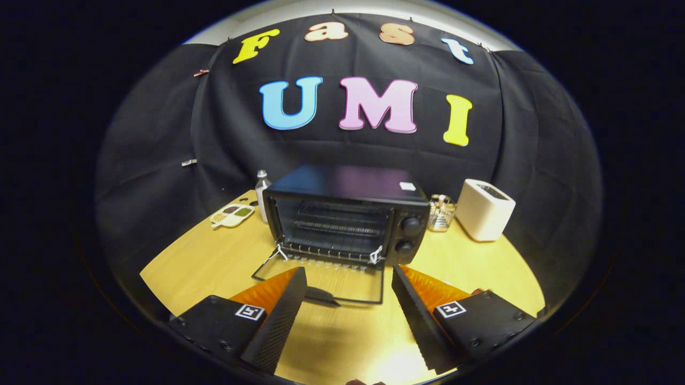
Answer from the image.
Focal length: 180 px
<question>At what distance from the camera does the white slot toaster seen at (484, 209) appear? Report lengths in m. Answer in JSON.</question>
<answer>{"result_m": 0.393}</answer>
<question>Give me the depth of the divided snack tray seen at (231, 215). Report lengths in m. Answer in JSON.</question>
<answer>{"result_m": 0.538}</answer>
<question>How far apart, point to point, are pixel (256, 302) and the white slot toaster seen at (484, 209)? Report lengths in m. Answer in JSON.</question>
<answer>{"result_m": 0.552}</answer>
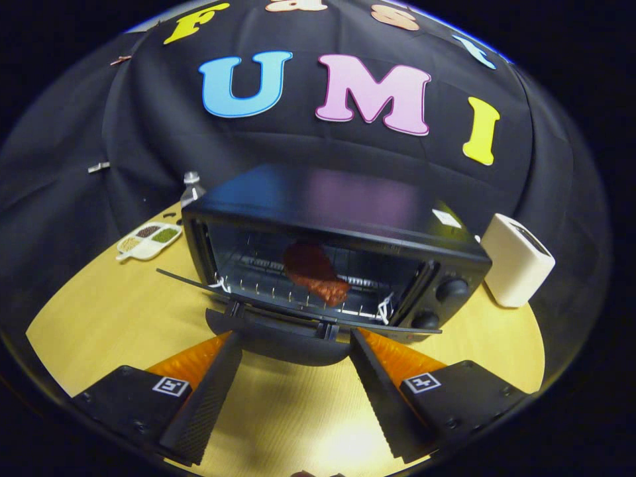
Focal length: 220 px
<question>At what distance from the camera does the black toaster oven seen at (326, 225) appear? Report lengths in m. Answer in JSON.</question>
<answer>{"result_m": 0.180}</answer>
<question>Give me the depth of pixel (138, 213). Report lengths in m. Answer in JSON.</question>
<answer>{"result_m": 0.695}</answer>
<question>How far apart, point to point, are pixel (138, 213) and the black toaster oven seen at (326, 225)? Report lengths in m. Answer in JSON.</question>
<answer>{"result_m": 0.935}</answer>
